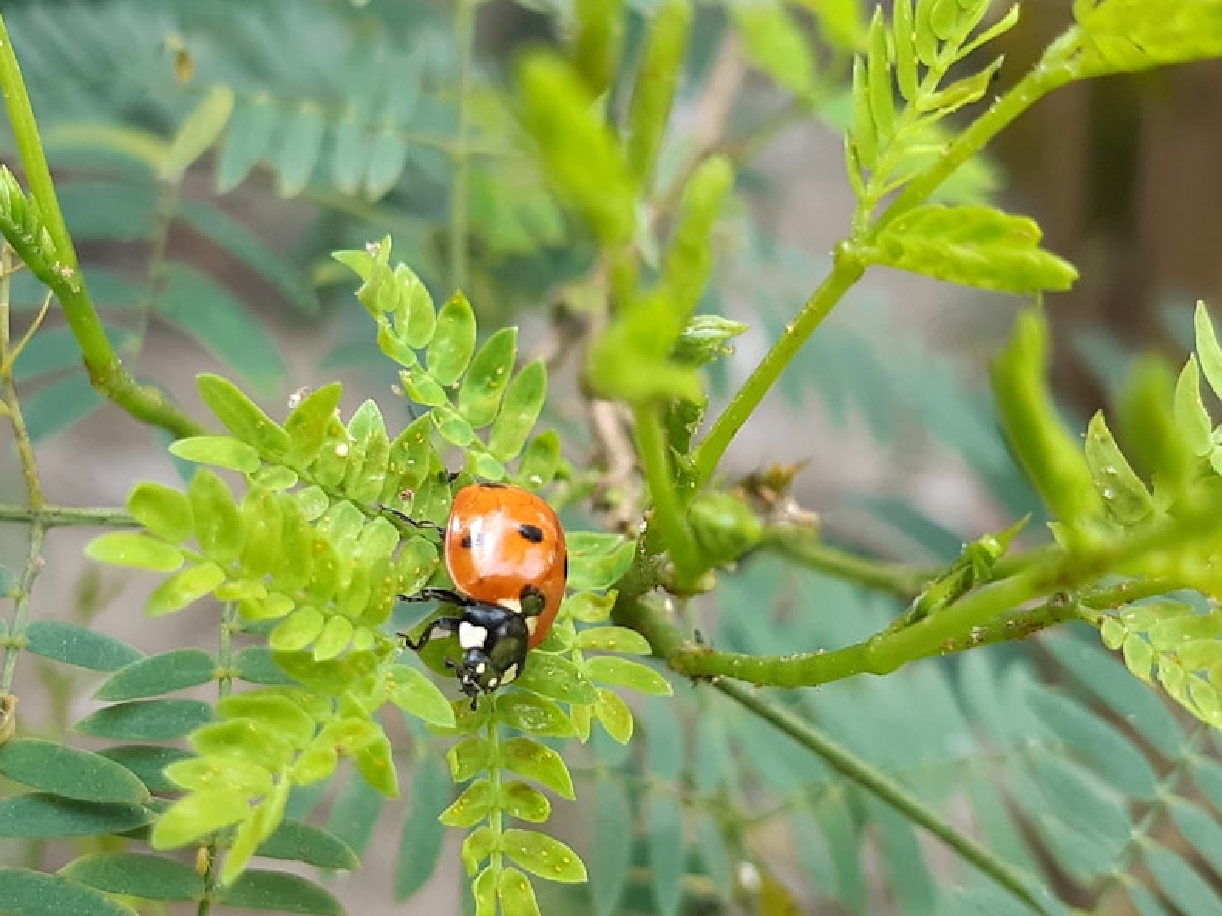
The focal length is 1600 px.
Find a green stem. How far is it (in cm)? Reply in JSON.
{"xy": [918, 638], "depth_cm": 6.3}
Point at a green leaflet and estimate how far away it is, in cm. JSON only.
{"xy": [970, 249], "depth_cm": 6.1}
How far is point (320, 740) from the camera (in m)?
0.06
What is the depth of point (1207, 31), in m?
0.06
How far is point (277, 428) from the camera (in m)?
0.07
